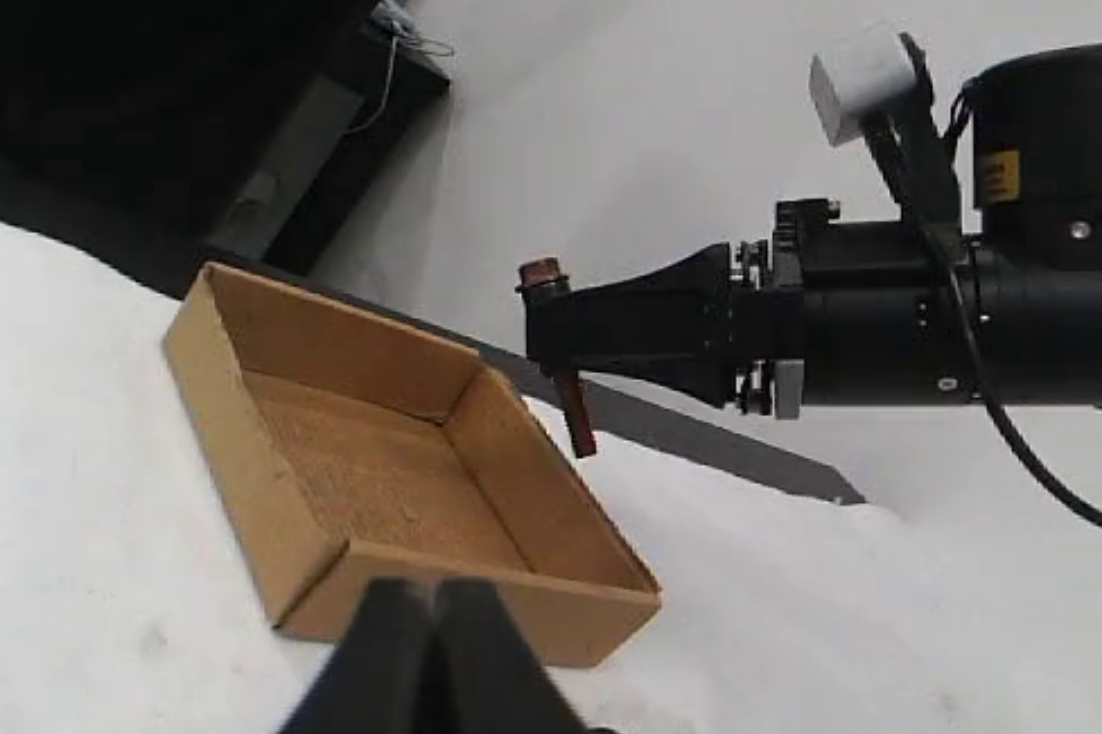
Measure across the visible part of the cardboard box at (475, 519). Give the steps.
True span: about 18.2 cm
Opposite edges: (198, 431), (651, 576)
Span in the image = sqrt((651 - 198)^2 + (576 - 431)^2) = 476 px
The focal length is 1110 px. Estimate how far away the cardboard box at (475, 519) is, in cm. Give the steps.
Depth = focal length * true span / span in the image = 1110 * 18.2 / 476 = 42.4 cm
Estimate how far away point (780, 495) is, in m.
0.760
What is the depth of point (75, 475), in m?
0.344
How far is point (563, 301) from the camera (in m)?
0.395
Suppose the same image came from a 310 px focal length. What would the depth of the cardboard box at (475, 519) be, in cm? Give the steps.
Depth = focal length * true span / span in the image = 310 * 18.2 / 476 = 11.9 cm
